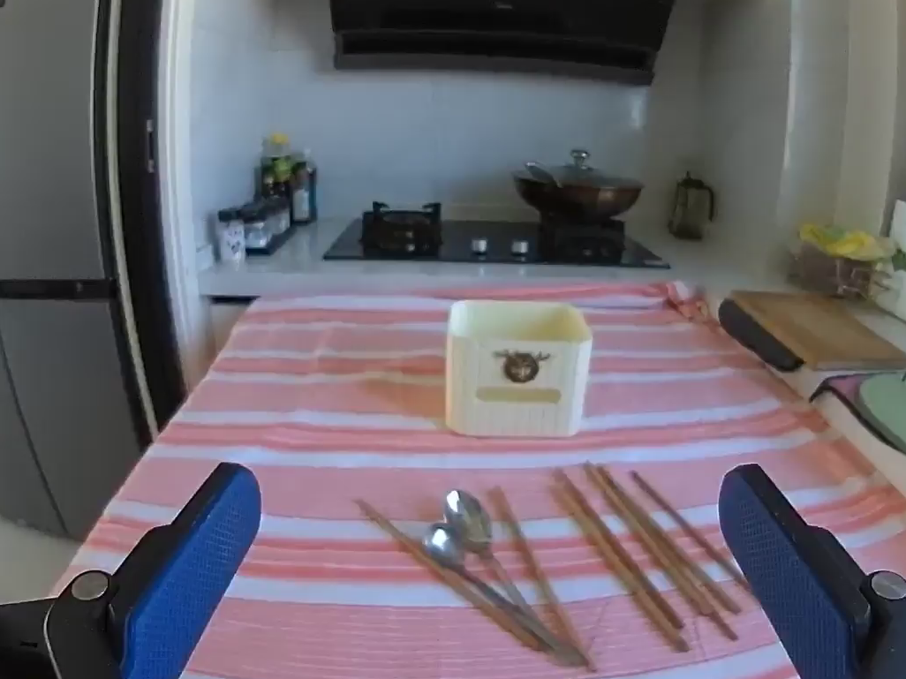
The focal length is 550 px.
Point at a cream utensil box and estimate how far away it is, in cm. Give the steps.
Location: (519, 359)
Edges: (446, 367), (588, 370)
Size in the image = sqrt((588 - 446)^2 + (370 - 367)^2) = 142 px
Physical size: about 15.6 cm
Distance = focal length * physical size / size in the image = 550 * 15.6 / 142 = 60.4 cm
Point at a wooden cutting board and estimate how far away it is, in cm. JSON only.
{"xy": [819, 328], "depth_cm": 78.6}
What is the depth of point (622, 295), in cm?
102.8
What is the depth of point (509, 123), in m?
1.488
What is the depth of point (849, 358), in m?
0.673
